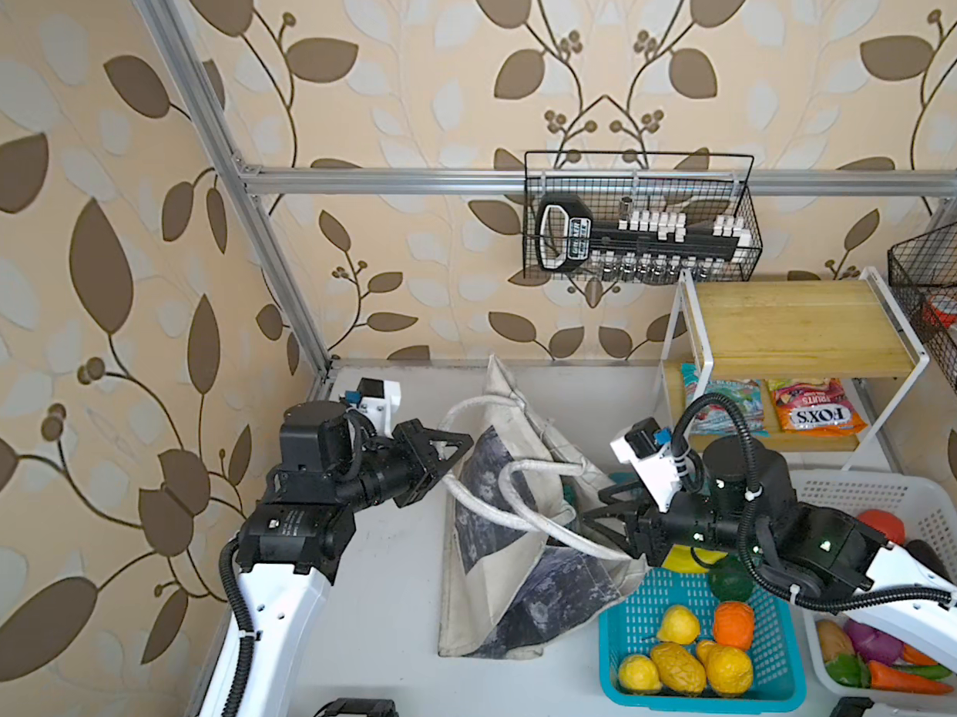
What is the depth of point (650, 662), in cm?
79.8
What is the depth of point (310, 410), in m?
0.539
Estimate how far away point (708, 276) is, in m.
0.898
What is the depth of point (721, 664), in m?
0.785
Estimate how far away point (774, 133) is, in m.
0.885
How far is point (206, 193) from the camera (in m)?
0.888
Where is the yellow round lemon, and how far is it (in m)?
(730, 670), 0.775 m
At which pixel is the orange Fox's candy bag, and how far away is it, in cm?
(807, 407), 90.6 cm
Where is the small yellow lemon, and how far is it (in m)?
(639, 673), 0.781 m
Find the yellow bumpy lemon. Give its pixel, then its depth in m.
(676, 668), 0.792 m
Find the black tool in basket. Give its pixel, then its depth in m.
(567, 238), 0.854 m
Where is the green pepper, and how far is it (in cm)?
(849, 668), 78.6 cm
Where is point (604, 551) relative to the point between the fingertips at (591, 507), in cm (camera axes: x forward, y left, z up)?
0.7, -1.6, -5.4
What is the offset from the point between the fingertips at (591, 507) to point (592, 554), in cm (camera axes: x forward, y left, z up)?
0.7, -0.2, -5.7
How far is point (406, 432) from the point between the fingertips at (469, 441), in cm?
10.8
